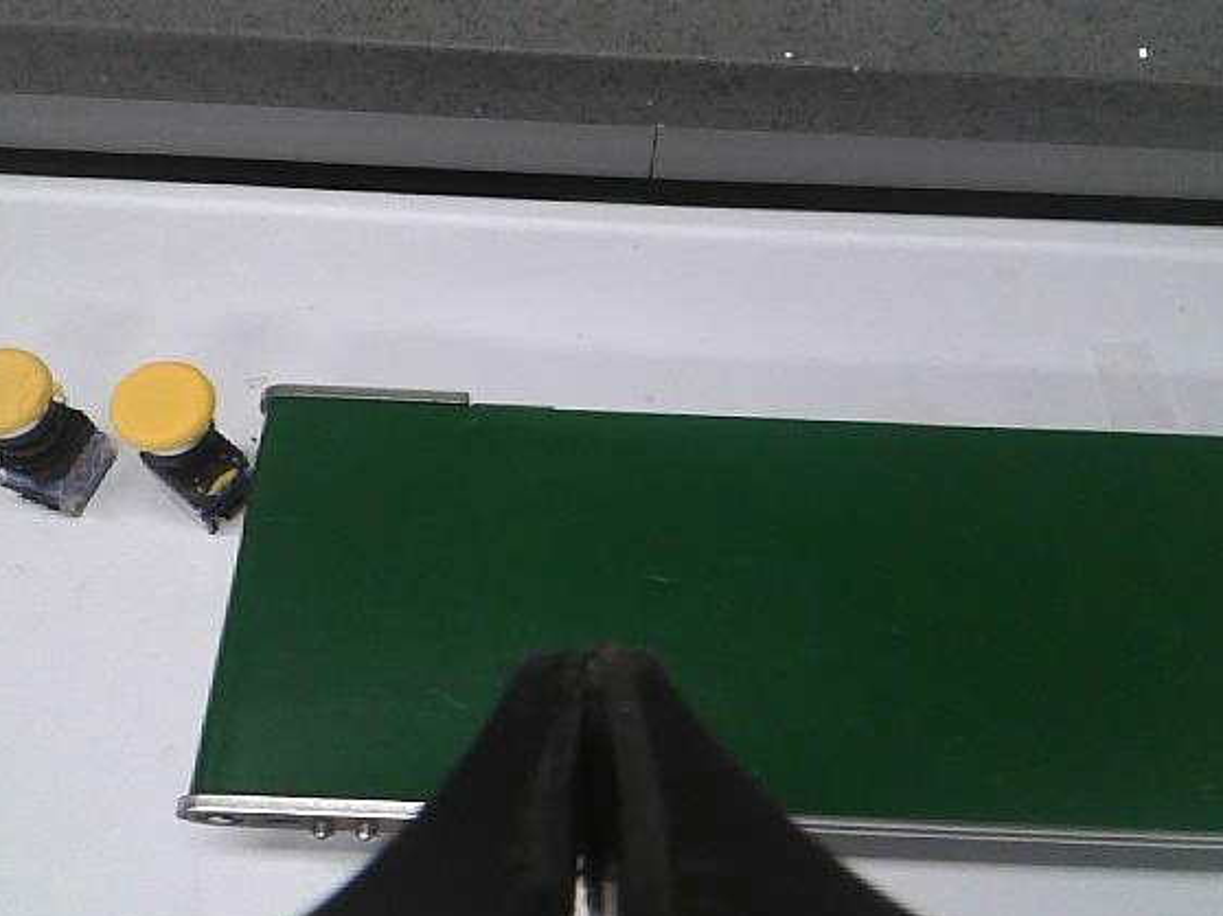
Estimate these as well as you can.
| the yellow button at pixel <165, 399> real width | 3.6 cm |
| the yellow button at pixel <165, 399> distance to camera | 40.0 cm |
